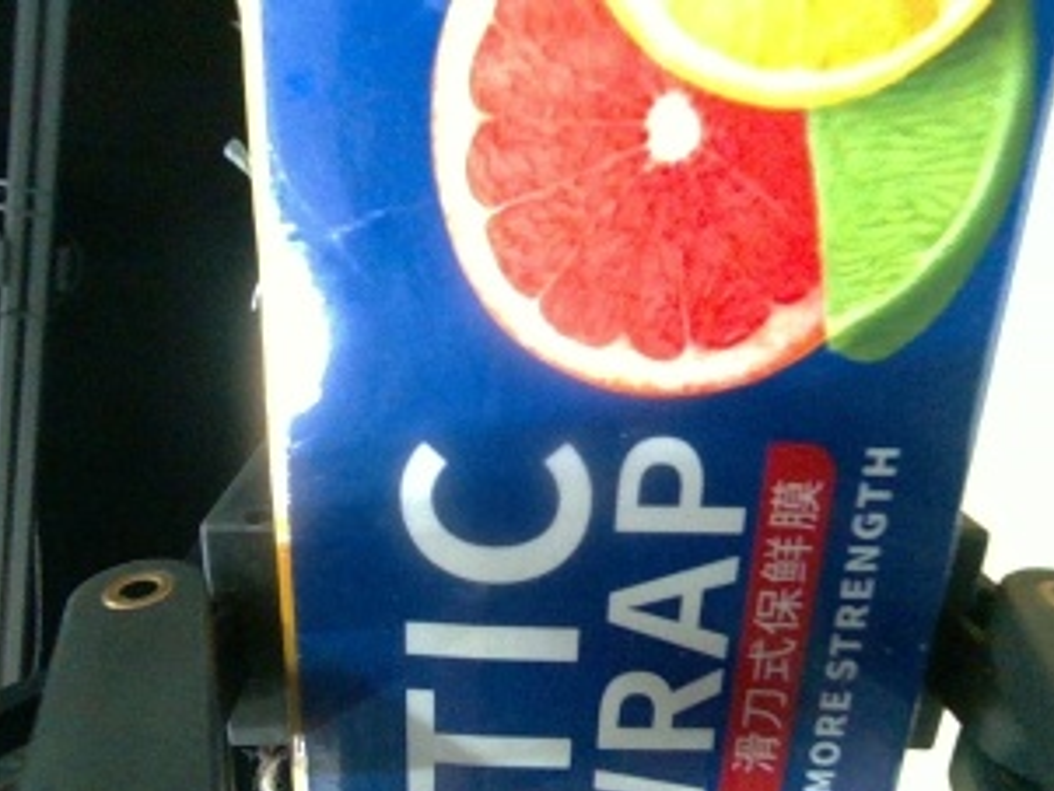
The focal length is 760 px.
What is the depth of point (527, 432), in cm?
6.5
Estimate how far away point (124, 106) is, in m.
0.769
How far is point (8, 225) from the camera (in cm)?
73.4
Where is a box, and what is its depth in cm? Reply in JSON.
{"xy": [635, 246], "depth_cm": 6.0}
